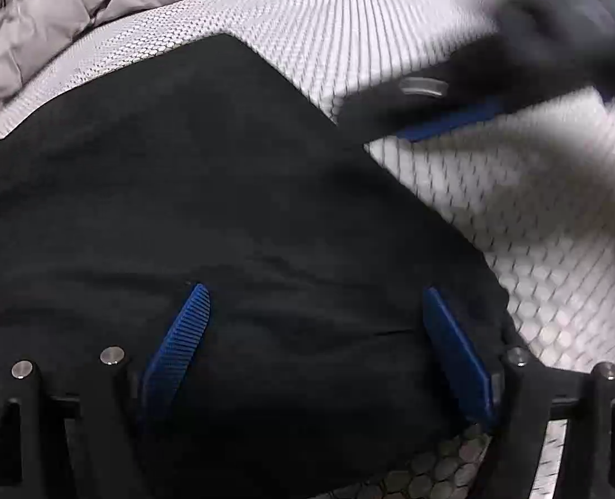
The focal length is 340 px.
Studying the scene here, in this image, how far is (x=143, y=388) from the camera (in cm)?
7.4

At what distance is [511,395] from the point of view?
6.8 centimetres

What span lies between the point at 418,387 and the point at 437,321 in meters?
0.026

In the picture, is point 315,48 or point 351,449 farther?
point 315,48

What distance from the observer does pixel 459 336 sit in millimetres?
97

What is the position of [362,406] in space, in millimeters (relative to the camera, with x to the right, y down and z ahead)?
(20, 59, 117)

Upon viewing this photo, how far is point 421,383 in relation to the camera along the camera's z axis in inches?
4.60

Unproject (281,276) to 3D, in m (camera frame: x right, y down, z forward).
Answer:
(-0.011, 0.012, 0.150)

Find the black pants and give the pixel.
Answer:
[169, 202]

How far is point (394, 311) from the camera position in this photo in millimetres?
135

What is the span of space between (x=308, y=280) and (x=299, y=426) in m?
0.062

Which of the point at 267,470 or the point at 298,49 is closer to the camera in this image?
the point at 267,470

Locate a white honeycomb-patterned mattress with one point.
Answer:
(519, 191)

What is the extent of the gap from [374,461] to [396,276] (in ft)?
0.251

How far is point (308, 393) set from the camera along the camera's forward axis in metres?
0.123

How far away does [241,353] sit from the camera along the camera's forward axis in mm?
131

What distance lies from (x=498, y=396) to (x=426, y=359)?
5.1 centimetres

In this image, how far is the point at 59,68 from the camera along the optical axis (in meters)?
0.343

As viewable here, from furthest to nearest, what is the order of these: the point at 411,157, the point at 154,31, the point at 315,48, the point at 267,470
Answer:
the point at 154,31 → the point at 315,48 → the point at 411,157 → the point at 267,470
